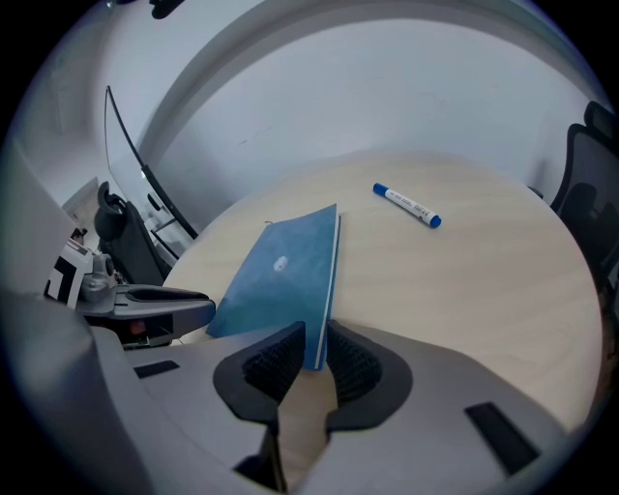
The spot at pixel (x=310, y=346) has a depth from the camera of 116 millimetres.
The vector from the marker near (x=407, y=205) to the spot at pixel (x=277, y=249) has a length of 206 millimetres.
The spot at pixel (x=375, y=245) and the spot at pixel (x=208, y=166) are 1182 millimetres apart.
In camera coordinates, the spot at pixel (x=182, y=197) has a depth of 1078 millimetres.
